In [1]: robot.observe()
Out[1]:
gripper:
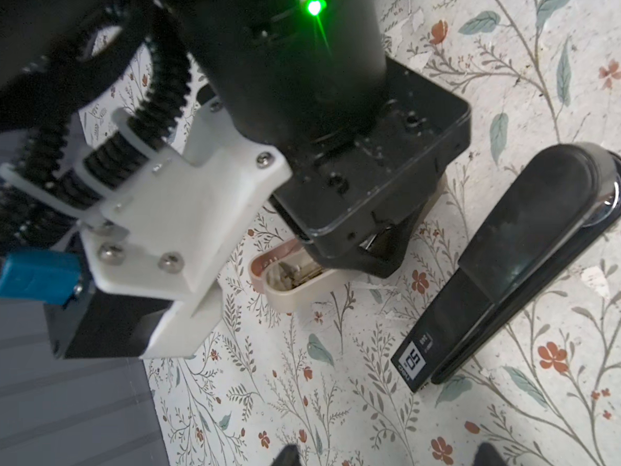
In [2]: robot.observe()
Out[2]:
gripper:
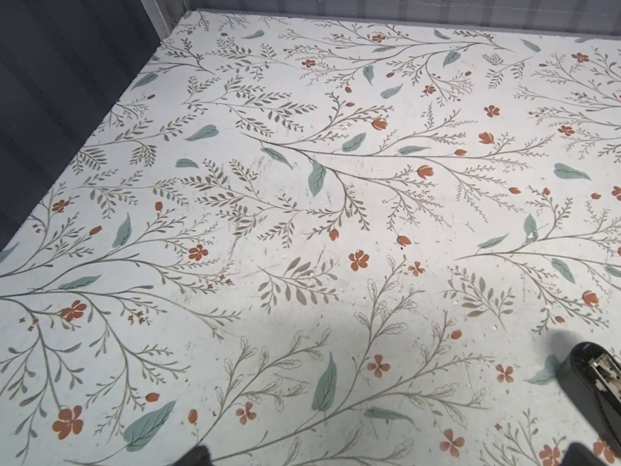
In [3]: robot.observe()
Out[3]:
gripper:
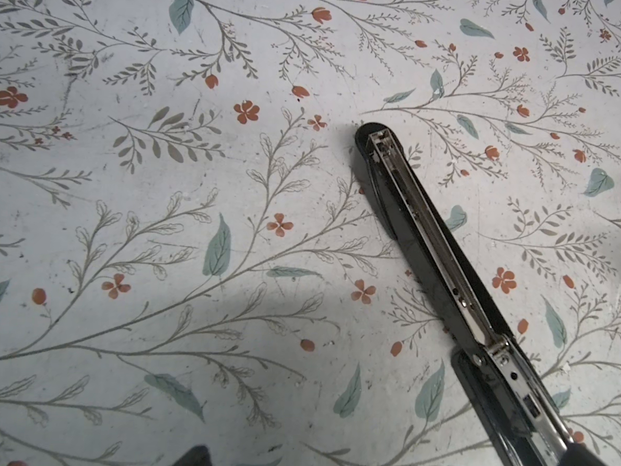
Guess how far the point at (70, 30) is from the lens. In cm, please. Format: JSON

{"answer_cm": 27.3}

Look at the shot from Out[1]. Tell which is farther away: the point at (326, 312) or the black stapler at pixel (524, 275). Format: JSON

{"answer": "point at (326, 312)"}

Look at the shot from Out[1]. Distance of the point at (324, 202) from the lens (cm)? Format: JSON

{"answer_cm": 10.9}

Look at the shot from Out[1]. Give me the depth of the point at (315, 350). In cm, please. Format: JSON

{"answer_cm": 29.6}

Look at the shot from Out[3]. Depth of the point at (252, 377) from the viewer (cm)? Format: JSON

{"answer_cm": 18.6}

